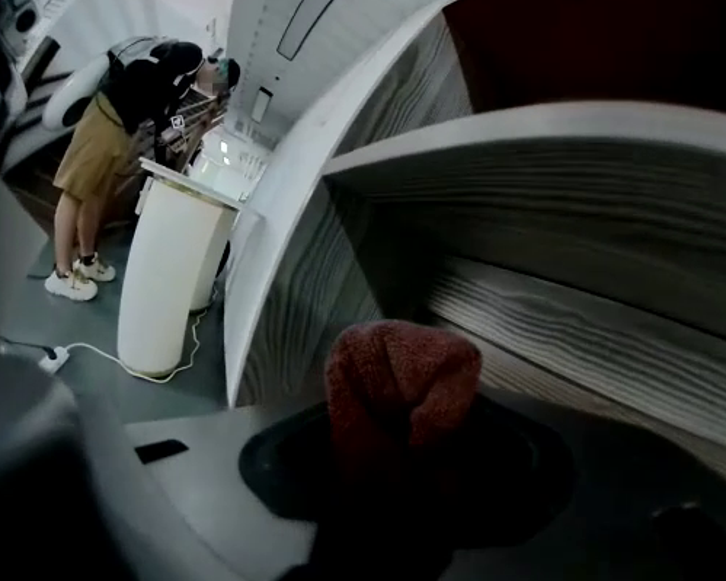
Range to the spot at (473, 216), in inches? 3.7
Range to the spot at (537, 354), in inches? 4.4
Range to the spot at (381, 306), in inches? 7.3
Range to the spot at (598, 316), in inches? 3.2
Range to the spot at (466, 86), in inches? 6.0
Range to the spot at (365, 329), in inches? 3.3
